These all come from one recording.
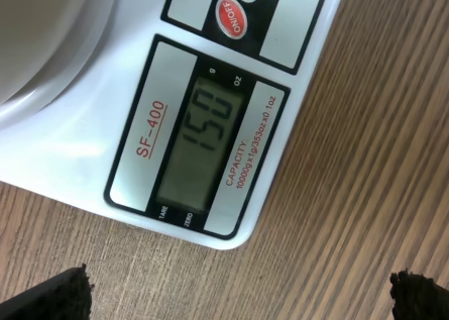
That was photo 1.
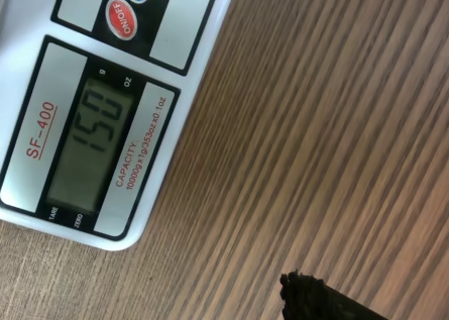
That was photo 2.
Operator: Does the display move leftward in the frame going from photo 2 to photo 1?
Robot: no
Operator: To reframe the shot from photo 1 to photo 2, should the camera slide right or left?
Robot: right
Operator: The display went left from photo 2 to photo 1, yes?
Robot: no
